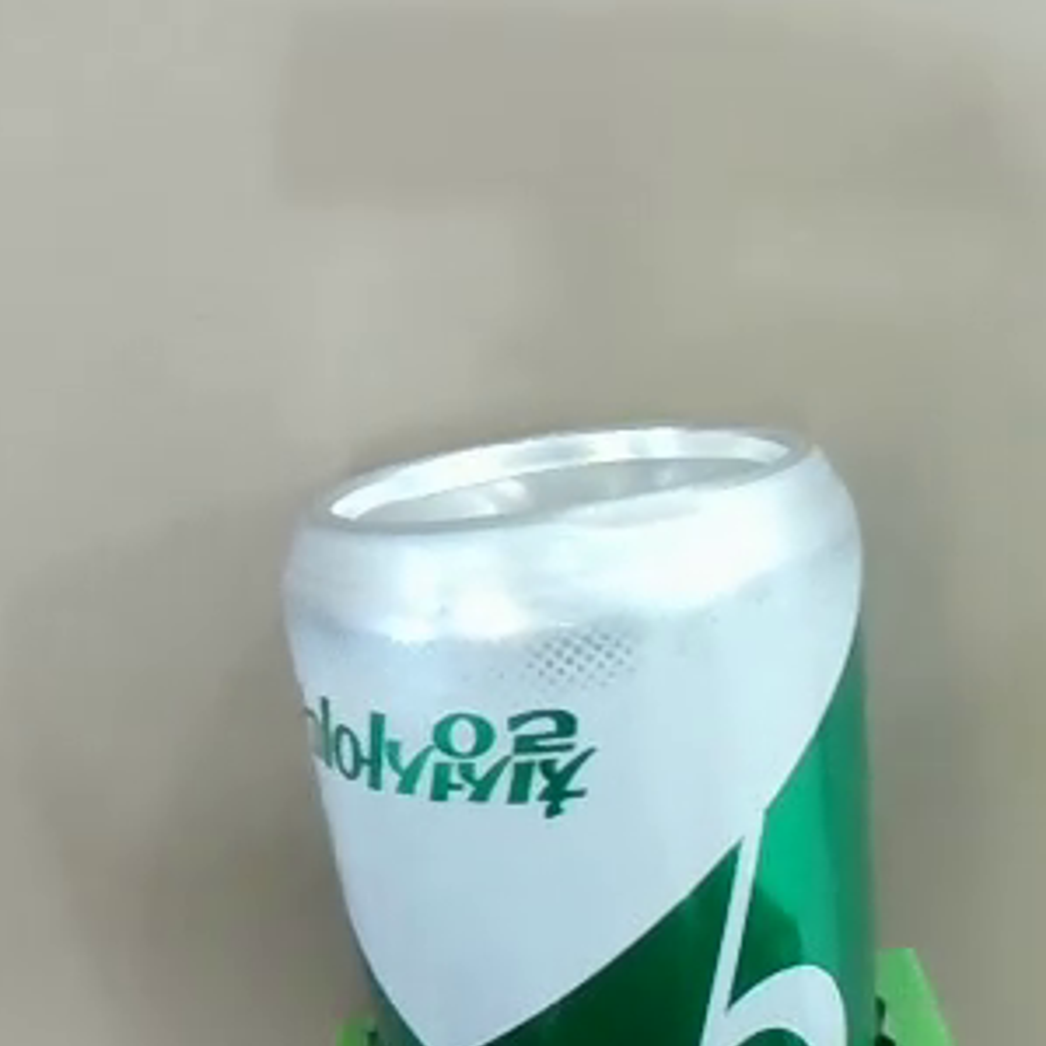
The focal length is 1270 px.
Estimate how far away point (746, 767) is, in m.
0.098
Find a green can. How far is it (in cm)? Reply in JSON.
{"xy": [578, 659], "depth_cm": 9.2}
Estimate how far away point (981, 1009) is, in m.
0.170
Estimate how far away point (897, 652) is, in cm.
14.9
